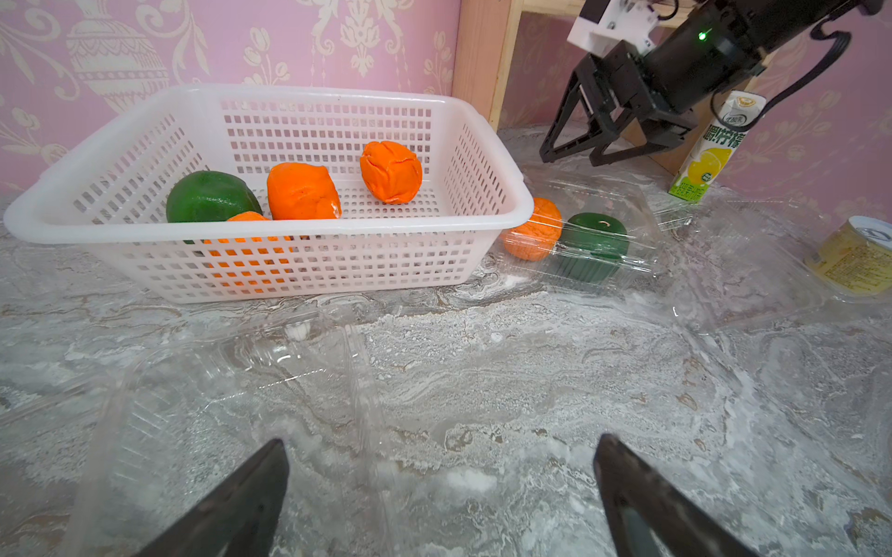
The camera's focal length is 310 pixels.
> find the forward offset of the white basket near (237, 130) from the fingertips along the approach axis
34.8 centimetres
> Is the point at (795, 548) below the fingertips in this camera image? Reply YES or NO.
YES
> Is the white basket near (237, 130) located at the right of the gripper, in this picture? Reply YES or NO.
NO
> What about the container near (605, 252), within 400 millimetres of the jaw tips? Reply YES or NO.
YES
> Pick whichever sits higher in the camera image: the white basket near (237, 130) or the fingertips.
the white basket near (237, 130)
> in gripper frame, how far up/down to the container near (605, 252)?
down: 4.1 centimetres
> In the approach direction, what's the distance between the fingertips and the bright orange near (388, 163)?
32.6 centimetres
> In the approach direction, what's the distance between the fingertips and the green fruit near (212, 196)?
21.8 centimetres
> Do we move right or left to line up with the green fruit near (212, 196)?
left
